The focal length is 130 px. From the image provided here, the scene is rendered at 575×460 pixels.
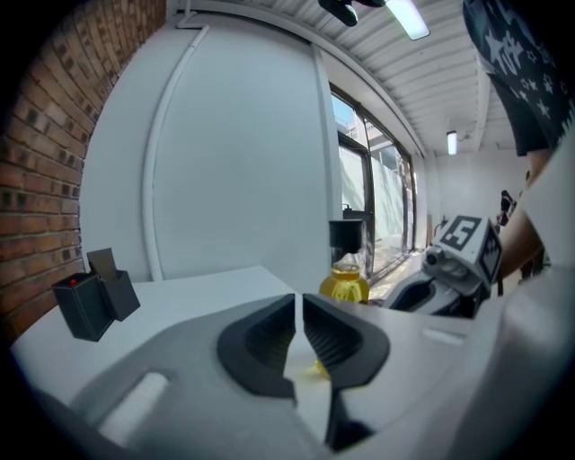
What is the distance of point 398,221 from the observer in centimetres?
200.8

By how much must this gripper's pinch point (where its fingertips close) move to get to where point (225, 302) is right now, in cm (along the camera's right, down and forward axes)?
(-18.1, 14.0, 19.2)

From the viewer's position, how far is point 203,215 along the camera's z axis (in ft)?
1.521

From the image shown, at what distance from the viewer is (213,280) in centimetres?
41.4

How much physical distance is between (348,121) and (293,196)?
1.407 metres

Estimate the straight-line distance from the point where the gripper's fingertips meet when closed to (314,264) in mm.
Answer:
657

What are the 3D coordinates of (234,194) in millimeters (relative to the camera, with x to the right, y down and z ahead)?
(-234, -137, 519)

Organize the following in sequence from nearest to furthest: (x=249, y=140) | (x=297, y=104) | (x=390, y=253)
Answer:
(x=249, y=140), (x=297, y=104), (x=390, y=253)

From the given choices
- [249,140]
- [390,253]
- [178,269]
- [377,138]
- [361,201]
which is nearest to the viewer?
[178,269]

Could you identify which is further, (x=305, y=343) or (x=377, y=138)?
(x=377, y=138)

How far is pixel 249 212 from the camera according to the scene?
552 millimetres

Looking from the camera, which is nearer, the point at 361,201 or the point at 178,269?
the point at 178,269

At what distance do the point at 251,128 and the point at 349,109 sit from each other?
5.128 ft

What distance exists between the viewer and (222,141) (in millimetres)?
472

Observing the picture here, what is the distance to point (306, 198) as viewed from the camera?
27.24 inches

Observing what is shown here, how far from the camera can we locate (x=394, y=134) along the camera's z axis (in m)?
1.797

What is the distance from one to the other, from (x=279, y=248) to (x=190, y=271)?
39.4cm

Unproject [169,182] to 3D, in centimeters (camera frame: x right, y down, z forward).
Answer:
(-46.0, -16.9, 38.9)

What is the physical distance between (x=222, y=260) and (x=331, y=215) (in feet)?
1.971

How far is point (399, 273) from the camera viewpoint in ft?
5.670

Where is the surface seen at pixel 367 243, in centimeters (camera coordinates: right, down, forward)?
(87.2, 18.8, 144.9)

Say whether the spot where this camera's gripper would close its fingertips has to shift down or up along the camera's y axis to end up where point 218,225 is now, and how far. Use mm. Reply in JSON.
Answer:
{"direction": "up", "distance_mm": 61}

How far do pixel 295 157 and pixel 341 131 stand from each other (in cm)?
99.7

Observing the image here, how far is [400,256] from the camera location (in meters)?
2.136

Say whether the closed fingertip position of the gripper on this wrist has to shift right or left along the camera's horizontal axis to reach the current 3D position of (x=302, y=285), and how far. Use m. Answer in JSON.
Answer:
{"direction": "right", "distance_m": 0.048}

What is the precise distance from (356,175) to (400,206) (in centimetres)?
143.9

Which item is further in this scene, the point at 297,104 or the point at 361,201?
the point at 361,201
